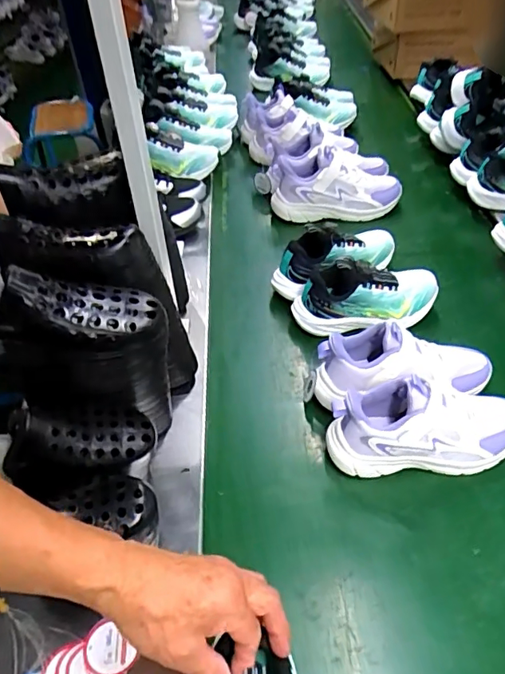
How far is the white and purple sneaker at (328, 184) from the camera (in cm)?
101.7
